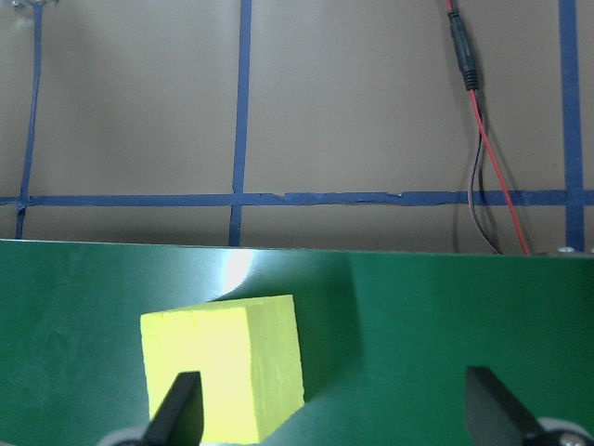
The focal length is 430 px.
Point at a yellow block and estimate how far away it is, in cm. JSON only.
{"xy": [223, 368], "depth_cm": 20.4}
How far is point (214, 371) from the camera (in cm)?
20.5
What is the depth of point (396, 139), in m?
0.313
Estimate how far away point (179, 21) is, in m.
0.391
